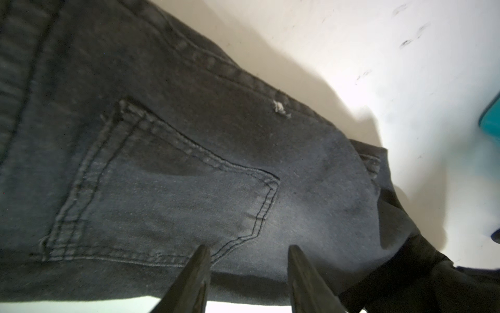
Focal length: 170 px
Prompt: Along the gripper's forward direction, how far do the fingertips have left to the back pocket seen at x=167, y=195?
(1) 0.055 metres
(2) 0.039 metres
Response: 2

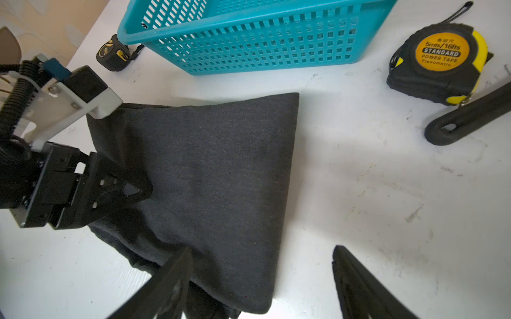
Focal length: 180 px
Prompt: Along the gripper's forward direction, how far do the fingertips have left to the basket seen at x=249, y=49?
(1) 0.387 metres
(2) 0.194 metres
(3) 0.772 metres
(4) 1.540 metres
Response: 2

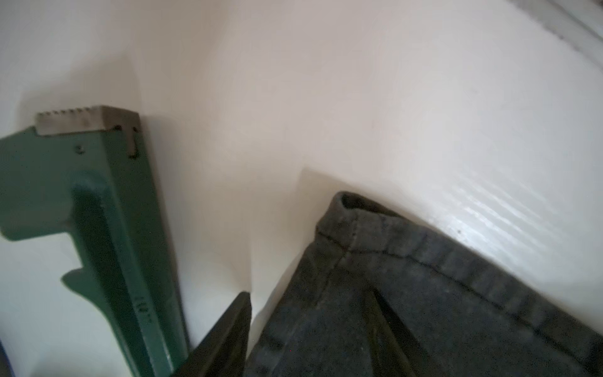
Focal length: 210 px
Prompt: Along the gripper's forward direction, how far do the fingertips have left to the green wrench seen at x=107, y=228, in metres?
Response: 0.005 metres

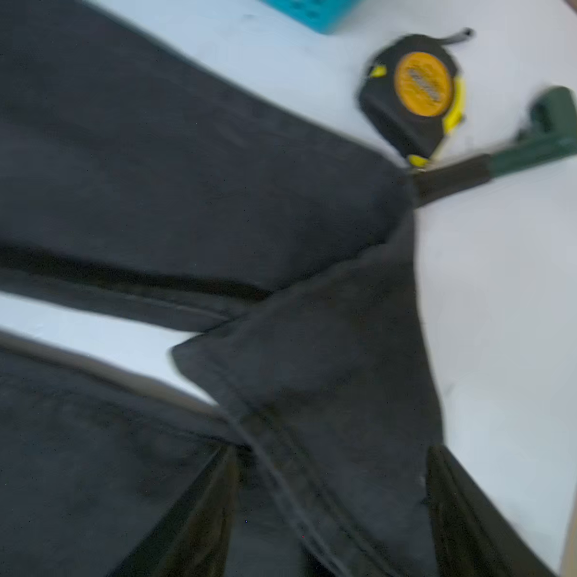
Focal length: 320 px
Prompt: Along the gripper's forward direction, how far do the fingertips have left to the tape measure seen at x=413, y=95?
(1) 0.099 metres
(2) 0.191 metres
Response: 2

